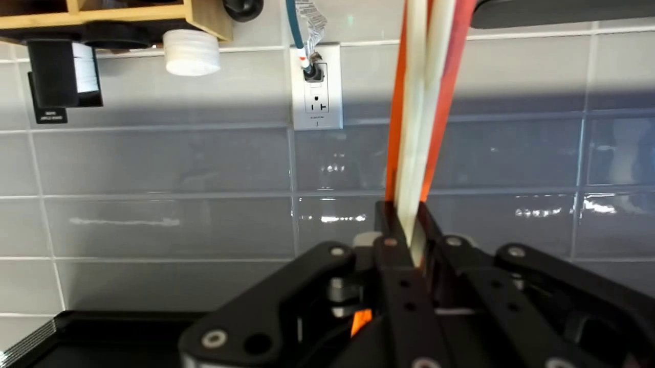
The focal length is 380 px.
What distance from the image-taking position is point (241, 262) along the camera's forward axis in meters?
0.60

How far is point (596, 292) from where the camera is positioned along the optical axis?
0.10 m

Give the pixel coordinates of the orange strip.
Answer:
(394,128)

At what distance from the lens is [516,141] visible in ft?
1.72

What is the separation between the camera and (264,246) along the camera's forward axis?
0.59 metres

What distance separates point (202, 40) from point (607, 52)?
1.697 ft

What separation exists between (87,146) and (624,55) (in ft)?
2.53

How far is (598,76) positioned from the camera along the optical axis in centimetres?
49.9

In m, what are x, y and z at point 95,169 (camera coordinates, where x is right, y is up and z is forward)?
(-0.366, 0.024, 0.586)

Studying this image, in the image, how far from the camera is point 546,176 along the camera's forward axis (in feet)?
1.74

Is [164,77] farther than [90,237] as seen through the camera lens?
No

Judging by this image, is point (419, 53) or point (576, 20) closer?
point (419, 53)

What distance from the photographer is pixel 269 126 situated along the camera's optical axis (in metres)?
0.55

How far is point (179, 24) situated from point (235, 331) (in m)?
0.42

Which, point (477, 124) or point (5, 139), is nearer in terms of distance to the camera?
point (477, 124)

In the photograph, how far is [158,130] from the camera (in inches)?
22.18

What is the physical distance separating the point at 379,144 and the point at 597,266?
1.208ft

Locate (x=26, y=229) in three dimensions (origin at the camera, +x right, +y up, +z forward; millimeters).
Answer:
(-499, -73, 619)
